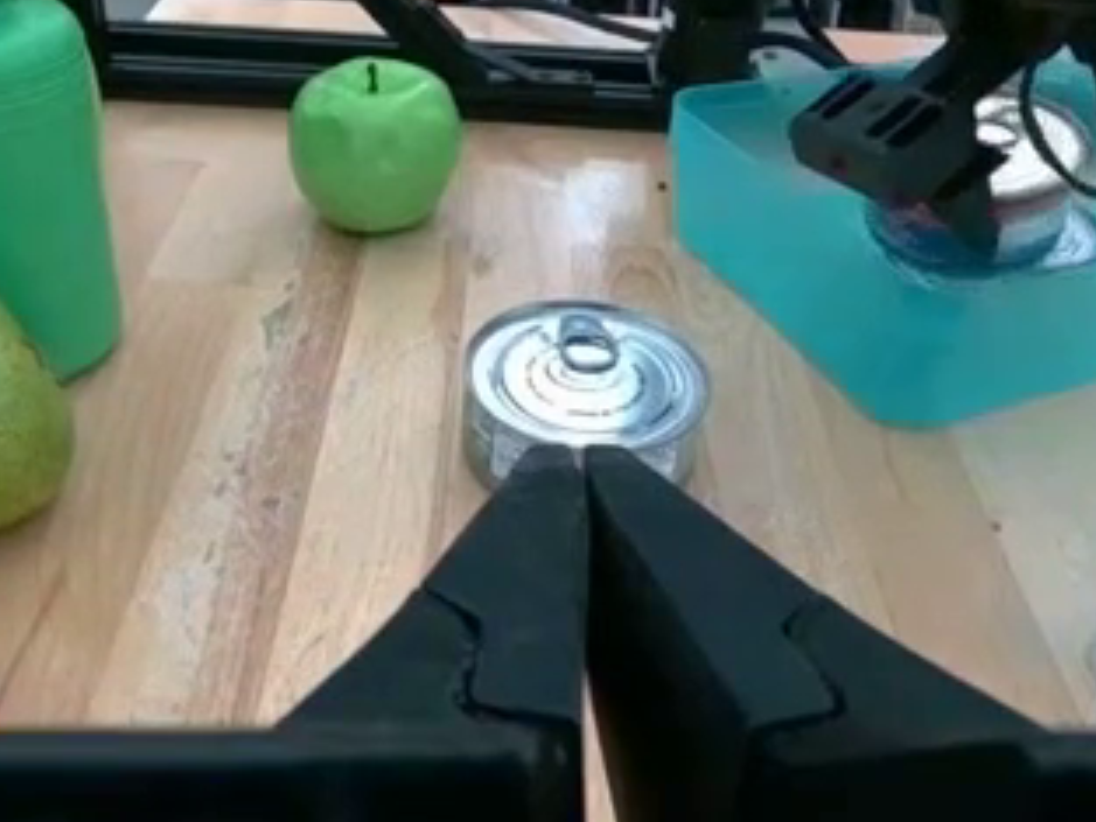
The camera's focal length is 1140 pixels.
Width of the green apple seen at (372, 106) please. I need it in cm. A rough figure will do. approx. 8 cm
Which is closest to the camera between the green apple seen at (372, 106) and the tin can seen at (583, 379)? the tin can
